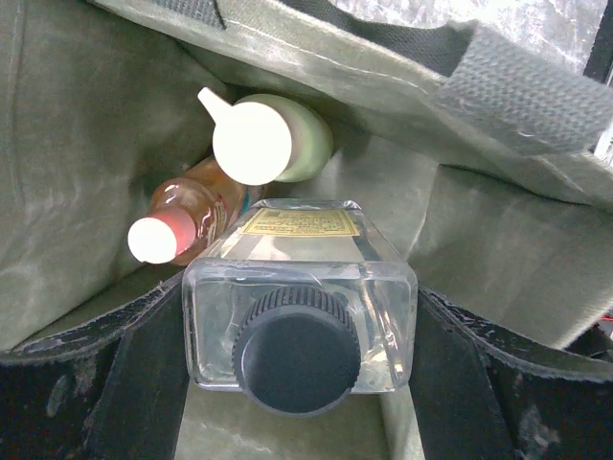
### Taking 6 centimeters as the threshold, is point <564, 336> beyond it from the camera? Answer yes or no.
Yes

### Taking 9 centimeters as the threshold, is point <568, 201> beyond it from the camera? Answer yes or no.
Yes

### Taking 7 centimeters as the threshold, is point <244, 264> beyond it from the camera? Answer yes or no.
Yes

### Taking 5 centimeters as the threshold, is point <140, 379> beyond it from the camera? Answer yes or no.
Yes

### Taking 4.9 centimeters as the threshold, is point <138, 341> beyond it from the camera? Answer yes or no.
Yes

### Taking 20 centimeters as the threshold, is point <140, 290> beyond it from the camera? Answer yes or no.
Yes

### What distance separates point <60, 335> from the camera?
8.2 centimeters

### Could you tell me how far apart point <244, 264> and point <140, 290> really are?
21.8 centimeters

